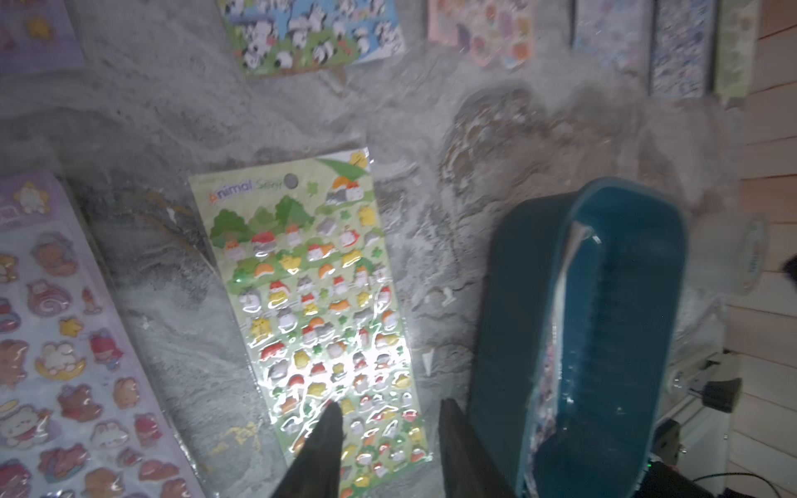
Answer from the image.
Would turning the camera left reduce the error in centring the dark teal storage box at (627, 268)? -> No
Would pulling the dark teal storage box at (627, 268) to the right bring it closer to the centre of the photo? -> No
